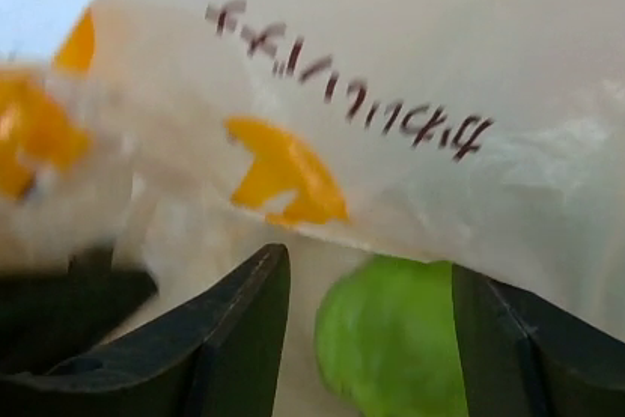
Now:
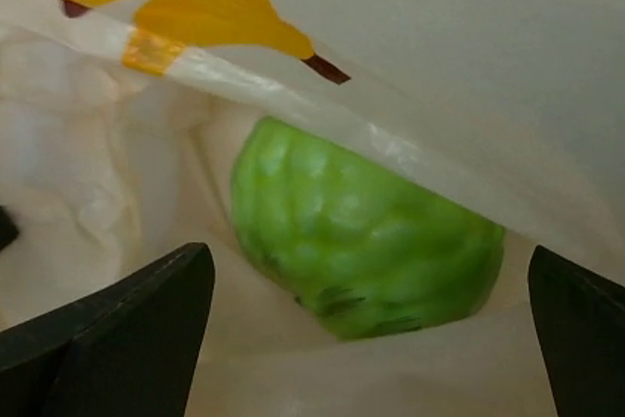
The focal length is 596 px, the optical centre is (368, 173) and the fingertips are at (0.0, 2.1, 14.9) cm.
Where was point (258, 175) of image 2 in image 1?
[340, 326]
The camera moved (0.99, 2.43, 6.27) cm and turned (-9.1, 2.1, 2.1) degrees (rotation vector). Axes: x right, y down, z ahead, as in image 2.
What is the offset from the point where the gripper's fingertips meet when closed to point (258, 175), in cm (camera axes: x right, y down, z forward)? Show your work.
Match in image 1: (340, 326)
Lens distortion: small
With the camera's turn undone = (340, 326) rotated by (9.1, -2.1, -2.1) degrees = (323, 230)
Parallax in x = 323 - 258 = 65 px
Pixels from centre = 323 - 368 = -45 px
Depth = (focal length * move right - pixels from centre * move ahead) / parallax = (596 * 0.99 - (-45) * 6.27) / 65 = (590.04 - (-282.15)) / 65 = 872.19 / 65 = 13.4 cm
Right of the camera = (x - centre x) * depth / focal length = (258 - 368) * 13.4 / 596 = -2.5 cm
Down from the camera = (y - centre y) * depth / focal length = (175 - 173) * 13.4 / 596 = 0.0 cm
Offset = (right, down, depth) - fingertips = (-2.5, 0.0, 13.4) - (0.0, 2.1, 14.9) = (-2.5, -2.1, -1.5) cm
Between the fingers? no
